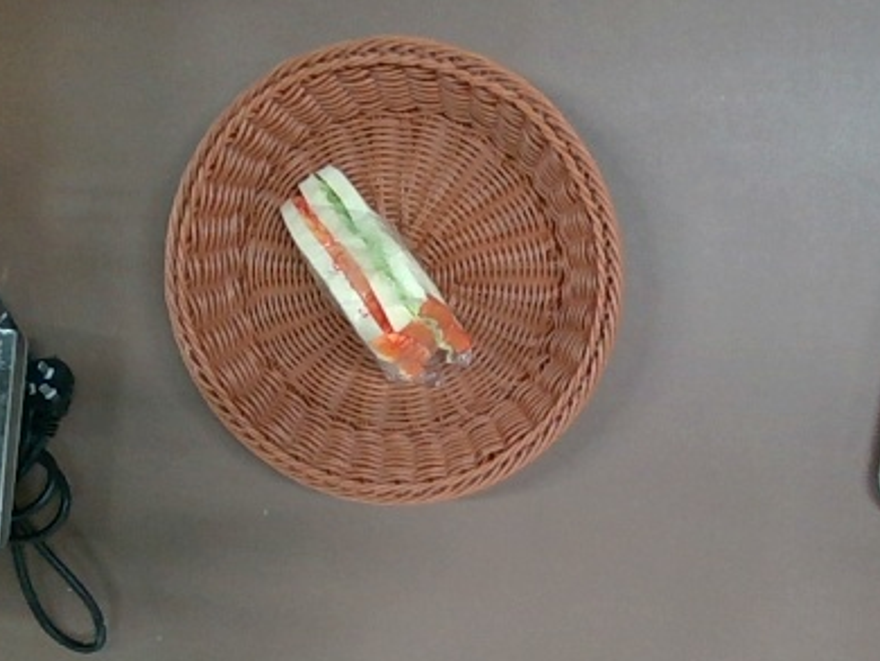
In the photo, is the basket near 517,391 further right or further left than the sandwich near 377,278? right
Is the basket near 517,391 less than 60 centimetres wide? yes
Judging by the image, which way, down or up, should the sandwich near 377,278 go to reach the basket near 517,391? down
